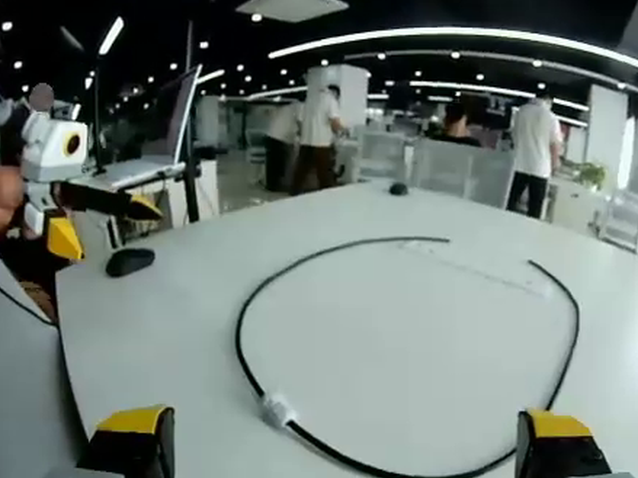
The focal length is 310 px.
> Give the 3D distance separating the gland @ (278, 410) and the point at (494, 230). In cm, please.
My estimate is 72.3 cm.
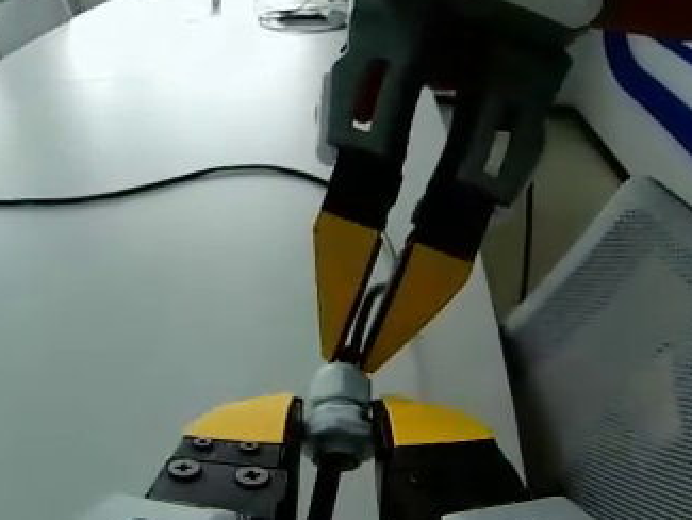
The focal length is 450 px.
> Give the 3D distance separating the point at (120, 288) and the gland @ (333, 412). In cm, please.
My estimate is 32.1 cm.
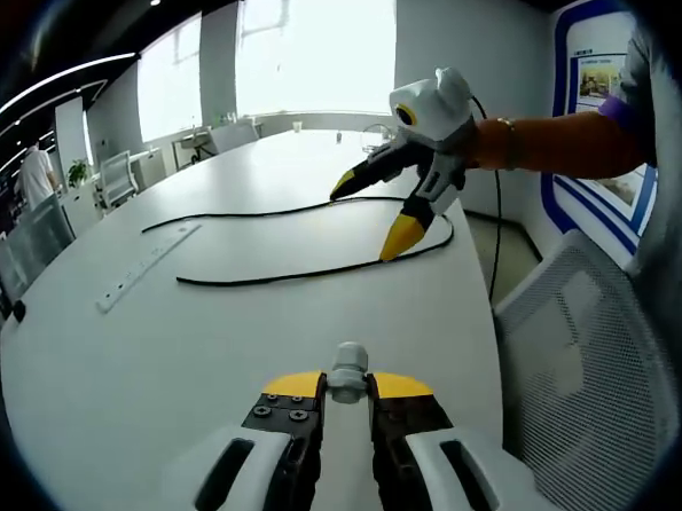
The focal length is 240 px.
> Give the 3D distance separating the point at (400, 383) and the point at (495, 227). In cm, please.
My estimate is 255.3 cm.
